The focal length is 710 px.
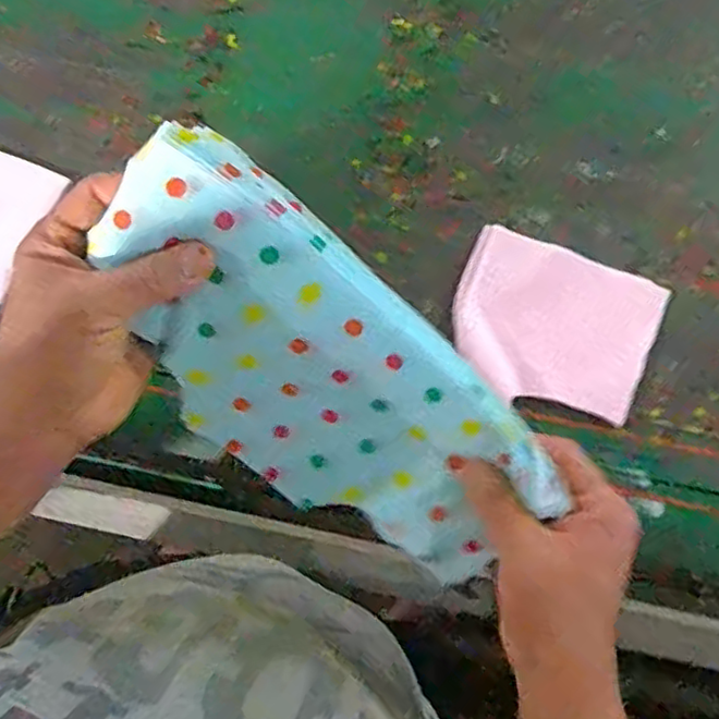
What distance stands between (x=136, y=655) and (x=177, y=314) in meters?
0.17

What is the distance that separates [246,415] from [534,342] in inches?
11.23

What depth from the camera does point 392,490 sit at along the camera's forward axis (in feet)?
1.35

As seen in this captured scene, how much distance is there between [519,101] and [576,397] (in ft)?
0.93

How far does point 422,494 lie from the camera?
0.41 meters

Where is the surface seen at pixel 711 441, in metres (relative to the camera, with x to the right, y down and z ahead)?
(0.293, 0.068, 0.589)

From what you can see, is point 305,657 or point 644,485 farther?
point 644,485

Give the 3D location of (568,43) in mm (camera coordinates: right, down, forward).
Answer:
(198, -300, 670)

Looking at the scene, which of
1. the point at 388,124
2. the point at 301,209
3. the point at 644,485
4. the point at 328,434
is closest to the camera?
the point at 301,209

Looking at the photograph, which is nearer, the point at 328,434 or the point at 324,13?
the point at 328,434

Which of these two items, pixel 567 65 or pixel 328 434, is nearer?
pixel 328 434

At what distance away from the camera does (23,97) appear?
2.100 ft

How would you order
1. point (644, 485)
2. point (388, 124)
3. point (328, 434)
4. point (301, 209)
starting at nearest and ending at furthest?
point (301, 209) < point (328, 434) < point (644, 485) < point (388, 124)

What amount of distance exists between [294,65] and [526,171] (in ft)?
0.77

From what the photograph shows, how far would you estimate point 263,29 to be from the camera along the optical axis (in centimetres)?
66.5

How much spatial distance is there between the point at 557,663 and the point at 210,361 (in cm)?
25.6

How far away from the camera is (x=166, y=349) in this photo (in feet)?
1.26

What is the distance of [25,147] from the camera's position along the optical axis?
65.6cm

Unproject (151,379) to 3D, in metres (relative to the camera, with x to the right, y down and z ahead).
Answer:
(-0.116, 0.011, 0.396)

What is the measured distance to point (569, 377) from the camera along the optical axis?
0.59 metres

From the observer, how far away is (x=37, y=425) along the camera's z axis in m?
0.36

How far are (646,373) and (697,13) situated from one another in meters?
0.36

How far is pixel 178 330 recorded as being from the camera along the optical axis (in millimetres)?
379
